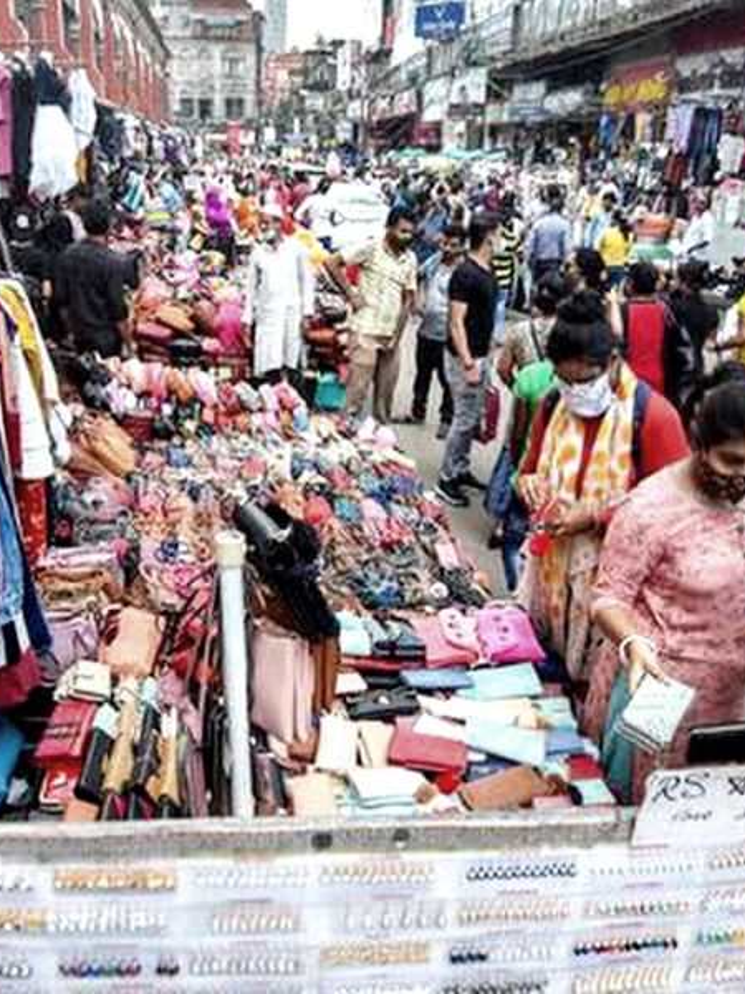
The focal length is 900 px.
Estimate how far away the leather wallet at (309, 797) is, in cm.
234.8
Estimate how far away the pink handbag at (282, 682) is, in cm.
243.8
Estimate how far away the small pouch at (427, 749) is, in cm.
255.7
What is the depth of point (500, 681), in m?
3.05
